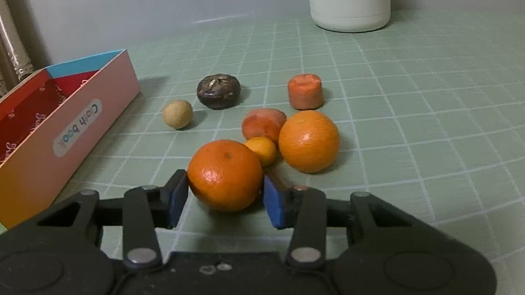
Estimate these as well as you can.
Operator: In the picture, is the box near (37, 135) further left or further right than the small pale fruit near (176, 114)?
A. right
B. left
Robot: B
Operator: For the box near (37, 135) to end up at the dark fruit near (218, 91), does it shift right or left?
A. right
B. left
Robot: A
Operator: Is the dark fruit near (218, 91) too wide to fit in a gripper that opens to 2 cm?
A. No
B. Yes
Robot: B
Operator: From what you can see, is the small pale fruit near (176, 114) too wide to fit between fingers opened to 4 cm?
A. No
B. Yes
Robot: A
